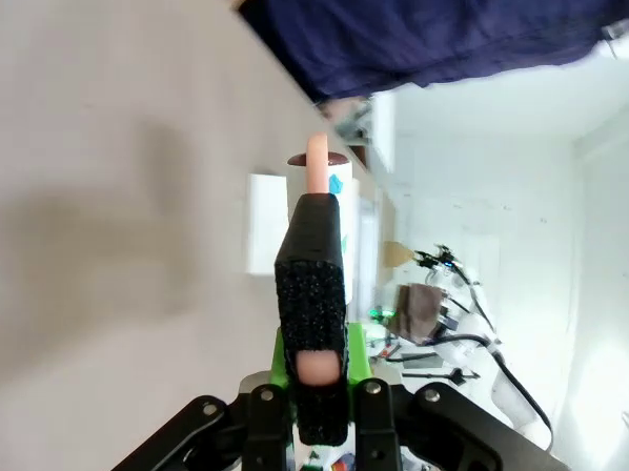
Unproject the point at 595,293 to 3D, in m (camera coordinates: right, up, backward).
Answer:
(2.566, -0.505, -2.778)

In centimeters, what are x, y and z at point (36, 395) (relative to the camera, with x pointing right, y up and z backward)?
(-14.7, -8.2, -14.8)

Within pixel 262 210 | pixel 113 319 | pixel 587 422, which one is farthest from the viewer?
pixel 587 422

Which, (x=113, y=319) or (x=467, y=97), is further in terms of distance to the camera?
(x=467, y=97)

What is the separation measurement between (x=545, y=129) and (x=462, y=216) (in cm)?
128.5

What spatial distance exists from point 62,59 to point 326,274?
181mm

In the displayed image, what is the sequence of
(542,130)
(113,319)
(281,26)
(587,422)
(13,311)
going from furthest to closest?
(542,130)
(587,422)
(281,26)
(113,319)
(13,311)

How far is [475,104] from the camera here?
3.297 meters

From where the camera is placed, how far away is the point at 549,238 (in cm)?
338.2

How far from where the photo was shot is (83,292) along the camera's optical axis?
18.7 cm

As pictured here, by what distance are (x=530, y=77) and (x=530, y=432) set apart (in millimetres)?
2752

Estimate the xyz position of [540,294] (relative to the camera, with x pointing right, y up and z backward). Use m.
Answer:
(2.317, -0.591, -3.402)

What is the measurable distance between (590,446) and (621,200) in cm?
214.5

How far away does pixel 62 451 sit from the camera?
0.157 m

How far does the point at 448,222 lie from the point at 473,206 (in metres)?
0.311

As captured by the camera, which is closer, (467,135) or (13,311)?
(13,311)

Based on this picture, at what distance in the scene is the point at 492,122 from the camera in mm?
3559

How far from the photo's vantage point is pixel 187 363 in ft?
0.943

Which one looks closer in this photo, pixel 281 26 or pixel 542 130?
pixel 281 26

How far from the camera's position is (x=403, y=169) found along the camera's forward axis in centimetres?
385.8

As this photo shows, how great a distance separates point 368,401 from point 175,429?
2.06 inches

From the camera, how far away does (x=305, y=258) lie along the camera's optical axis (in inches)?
3.80

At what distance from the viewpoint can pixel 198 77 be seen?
0.279 m
